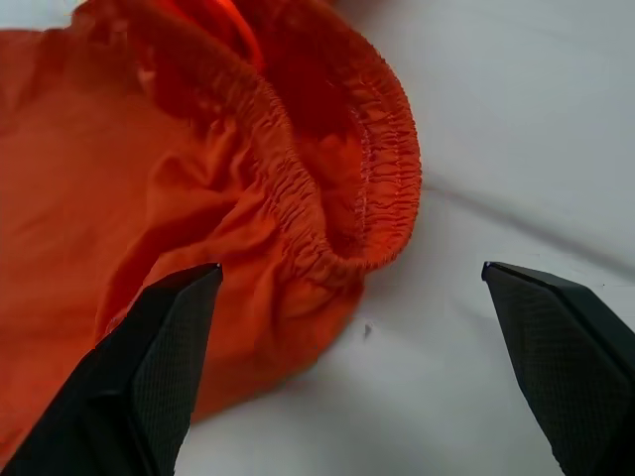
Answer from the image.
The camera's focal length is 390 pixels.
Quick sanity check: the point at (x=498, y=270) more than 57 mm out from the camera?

Yes

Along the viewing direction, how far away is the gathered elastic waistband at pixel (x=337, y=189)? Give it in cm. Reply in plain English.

Relative to the camera, the gathered elastic waistband at pixel (x=337, y=189) sits at a depth of 13.4 cm.

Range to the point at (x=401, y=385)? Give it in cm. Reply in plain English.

The point at (x=401, y=385) sits 12.6 cm from the camera.

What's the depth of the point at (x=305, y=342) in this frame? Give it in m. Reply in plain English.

The distance between the lens and the point at (x=305, y=342) is 0.129 m.

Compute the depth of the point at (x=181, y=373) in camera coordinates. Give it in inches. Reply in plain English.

The estimated depth of the point at (x=181, y=373) from the camera is 2.9 in.

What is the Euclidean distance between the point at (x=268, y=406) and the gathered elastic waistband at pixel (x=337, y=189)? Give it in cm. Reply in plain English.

From the point at (x=268, y=406) to the gathered elastic waistband at pixel (x=337, y=189) it is 7.5 cm.

